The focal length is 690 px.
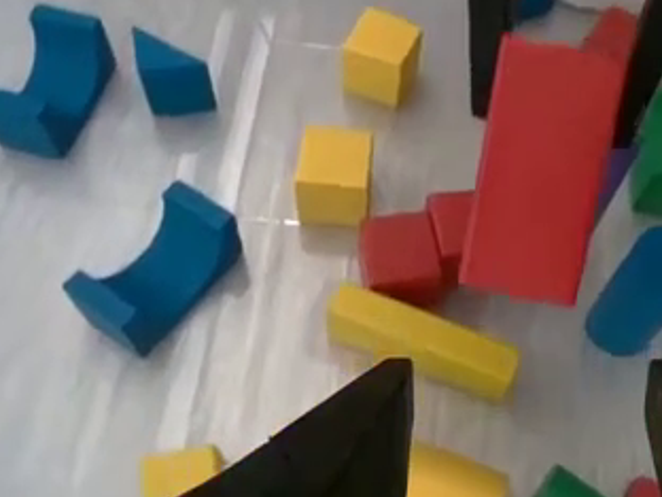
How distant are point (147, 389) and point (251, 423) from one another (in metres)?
0.042

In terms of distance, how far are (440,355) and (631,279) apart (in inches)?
3.04

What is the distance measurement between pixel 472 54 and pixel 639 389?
17.7cm

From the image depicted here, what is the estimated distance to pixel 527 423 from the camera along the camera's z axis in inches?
10.45

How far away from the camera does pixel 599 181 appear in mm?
153

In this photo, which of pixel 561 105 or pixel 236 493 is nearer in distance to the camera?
pixel 236 493

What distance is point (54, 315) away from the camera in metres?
0.294

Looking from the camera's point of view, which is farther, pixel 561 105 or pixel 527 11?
pixel 527 11

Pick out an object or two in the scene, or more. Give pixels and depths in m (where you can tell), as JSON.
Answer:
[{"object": "red bar", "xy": [537, 175], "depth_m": 0.156}, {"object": "yellow bar", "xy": [423, 347]}]

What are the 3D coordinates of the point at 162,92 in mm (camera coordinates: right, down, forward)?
(-75, -71, 333)

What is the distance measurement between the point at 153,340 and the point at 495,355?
133 mm

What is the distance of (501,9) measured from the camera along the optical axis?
0.530 feet

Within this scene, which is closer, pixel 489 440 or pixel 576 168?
pixel 576 168

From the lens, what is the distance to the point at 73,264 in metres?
0.306

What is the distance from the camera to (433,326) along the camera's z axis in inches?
10.21

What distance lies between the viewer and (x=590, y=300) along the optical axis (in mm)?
293

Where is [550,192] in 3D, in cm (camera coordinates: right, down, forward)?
(5.2, -1.3, 15.6)

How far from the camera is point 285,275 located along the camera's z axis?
0.992 ft
